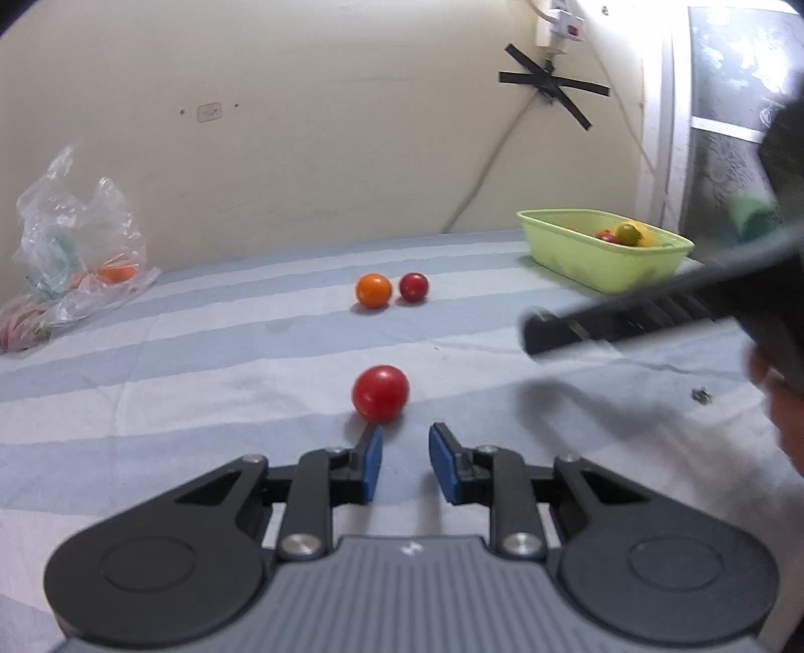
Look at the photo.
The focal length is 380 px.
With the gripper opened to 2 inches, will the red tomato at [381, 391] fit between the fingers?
yep
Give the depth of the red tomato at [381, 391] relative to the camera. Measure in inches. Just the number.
7.1
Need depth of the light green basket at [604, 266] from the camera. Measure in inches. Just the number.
12.0
